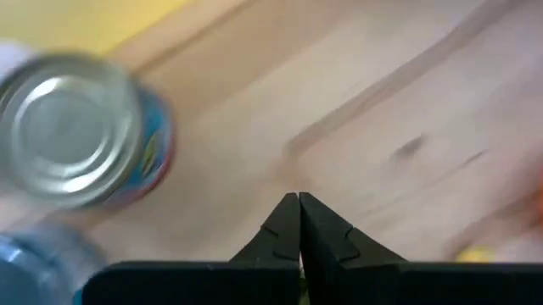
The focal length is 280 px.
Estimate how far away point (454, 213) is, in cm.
17.2
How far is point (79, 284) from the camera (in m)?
0.148
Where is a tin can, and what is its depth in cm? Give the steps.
Location: (87, 128)
Opposite edges: (86, 56), (86, 204)
Size in the image = 204 − 56 = 148 px
Real size ≈ 7.4 cm
Depth = focal length × real size / size in the image = 280 × 7.4 / 148 = 14.0 cm
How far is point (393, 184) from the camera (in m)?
0.174
